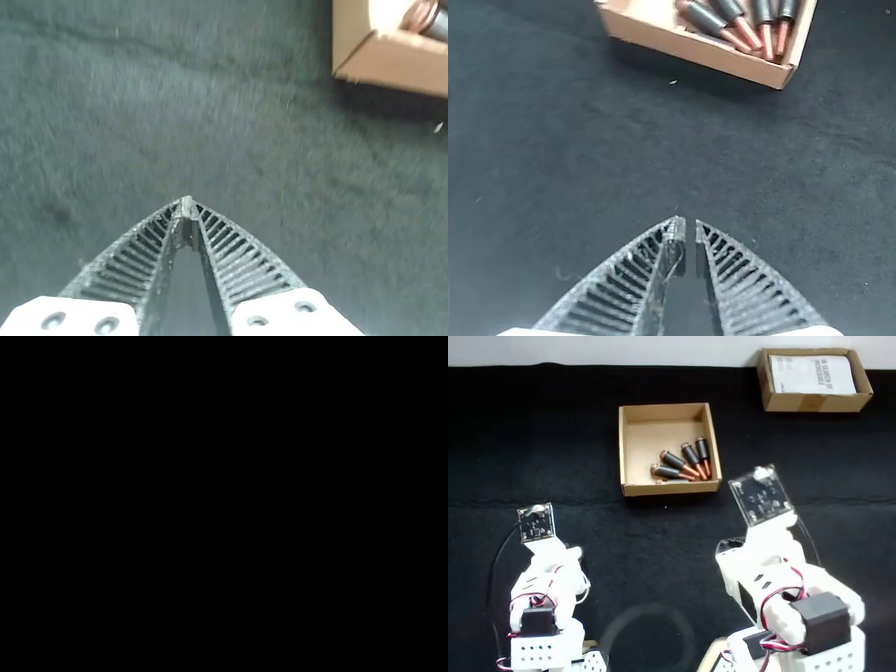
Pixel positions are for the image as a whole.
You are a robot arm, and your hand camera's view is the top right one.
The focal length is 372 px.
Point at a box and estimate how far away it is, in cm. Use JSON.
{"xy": [680, 44], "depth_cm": 29.7}
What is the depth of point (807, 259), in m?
0.296
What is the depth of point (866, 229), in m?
0.304
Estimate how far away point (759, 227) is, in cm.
30.1
